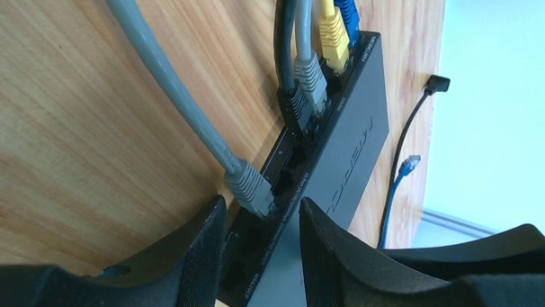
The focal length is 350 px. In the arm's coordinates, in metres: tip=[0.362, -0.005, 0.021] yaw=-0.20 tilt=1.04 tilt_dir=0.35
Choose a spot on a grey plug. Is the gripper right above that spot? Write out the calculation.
Grey plug: pixel (250, 188)
Going straight down, the gripper lands at: (260, 209)
Offset right in the picture: about -0.007 m
Offset up in the picture: about 0.013 m
Picture right, in the arm's axes = (cos(yaw), sin(yaw)) = (cos(-0.20), sin(-0.20)) = (0.980, -0.199)
Picture up, in the arm's axes = (-sin(yaw), cos(yaw)) = (0.199, 0.980)
Move = offset right * picture right + offset up * picture up = -0.007 * (0.980, -0.199) + 0.013 * (0.199, 0.980) = (-0.004, 0.014) m
Goal = tip + move = (0.362, -0.005) + (-0.004, 0.014) = (0.358, 0.009) m
Length of the move = sqrt((-0.004)^2 + 0.014^2) = 0.015 m
Lined up (within 0.02 m)? 0.015 < 0.02, so yes
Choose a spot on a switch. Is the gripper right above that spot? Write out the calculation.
Switch: pixel (343, 167)
Going straight down, the gripper lands at: (260, 209)
Offset right in the picture: about 0.069 m
Offset up in the picture: about -0.003 m
Picture right, in the arm's axes = (cos(yaw), sin(yaw)) = (cos(-0.20), sin(-0.20)) = (0.980, -0.199)
Picture up, in the arm's axes = (-sin(yaw), cos(yaw)) = (0.199, 0.980)
Move = offset right * picture right + offset up * picture up = 0.069 * (0.980, -0.199) + (-0.003) * (0.199, 0.980) = (0.067, -0.017) m
Goal = tip + move = (0.362, -0.005) + (0.067, -0.017) = (0.429, -0.022) m
Length of the move = sqrt(0.067^2 + (-0.017)^2) = 0.069 m
Lined up (within 0.02 m)? 0.069 >= 0.02, so no
